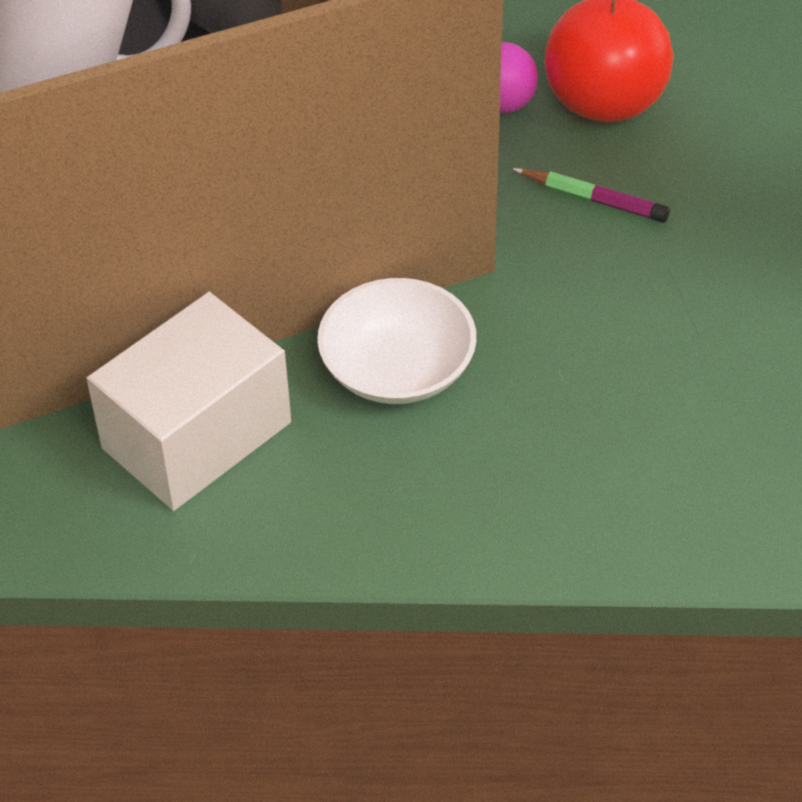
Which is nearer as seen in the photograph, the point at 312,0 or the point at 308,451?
the point at 308,451

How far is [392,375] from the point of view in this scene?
1076mm

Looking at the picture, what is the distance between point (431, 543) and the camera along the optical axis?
1.010 metres

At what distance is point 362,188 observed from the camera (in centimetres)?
103.5

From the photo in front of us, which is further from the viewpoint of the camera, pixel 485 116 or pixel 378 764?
pixel 378 764

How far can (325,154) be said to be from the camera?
100.6cm

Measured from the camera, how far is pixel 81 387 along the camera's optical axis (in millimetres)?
1063

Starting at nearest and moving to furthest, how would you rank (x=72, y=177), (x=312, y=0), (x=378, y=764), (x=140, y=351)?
1. (x=72, y=177)
2. (x=140, y=351)
3. (x=312, y=0)
4. (x=378, y=764)

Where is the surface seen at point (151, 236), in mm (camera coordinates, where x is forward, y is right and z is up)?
(1000, -127, 84)

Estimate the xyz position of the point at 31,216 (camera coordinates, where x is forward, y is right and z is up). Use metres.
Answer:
(0.958, -0.179, 0.090)

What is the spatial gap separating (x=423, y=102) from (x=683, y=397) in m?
0.216

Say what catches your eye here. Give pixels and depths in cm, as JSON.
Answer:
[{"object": "block", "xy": [191, 399], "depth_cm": 99.4}]

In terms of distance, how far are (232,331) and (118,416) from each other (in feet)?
0.242

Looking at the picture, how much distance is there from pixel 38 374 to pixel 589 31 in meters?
0.382

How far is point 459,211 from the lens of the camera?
42.48 inches

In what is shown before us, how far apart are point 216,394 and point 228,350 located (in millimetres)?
29

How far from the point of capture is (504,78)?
3.871 feet

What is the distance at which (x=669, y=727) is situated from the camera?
6.274ft
